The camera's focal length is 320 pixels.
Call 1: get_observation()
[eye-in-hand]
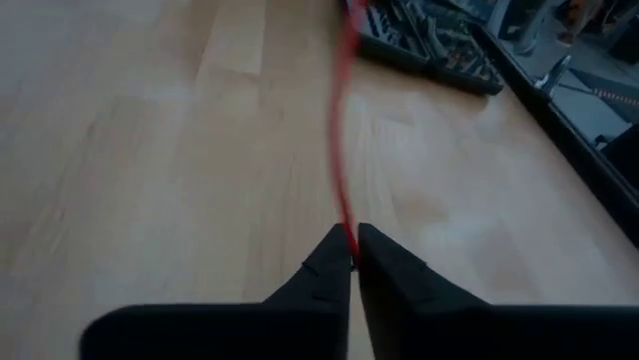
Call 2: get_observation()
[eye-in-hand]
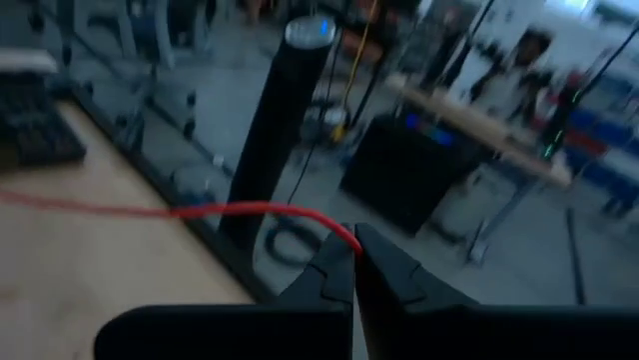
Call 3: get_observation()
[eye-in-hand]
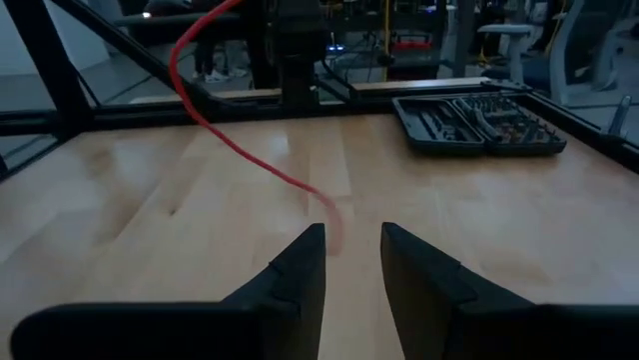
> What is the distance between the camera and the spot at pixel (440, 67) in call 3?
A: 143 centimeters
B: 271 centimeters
B
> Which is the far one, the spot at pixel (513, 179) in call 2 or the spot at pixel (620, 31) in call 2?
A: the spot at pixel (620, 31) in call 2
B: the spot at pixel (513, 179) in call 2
A
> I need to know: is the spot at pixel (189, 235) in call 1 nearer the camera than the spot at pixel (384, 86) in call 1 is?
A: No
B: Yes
B
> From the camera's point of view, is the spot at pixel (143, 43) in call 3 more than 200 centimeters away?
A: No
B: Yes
A
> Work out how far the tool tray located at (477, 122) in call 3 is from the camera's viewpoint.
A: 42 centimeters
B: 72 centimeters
A
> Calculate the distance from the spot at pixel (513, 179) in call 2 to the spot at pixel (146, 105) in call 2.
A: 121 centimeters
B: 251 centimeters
B
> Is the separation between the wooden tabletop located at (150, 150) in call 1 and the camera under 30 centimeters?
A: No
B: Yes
B
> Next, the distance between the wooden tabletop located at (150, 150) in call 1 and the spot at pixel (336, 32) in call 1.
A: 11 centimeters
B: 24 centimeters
B
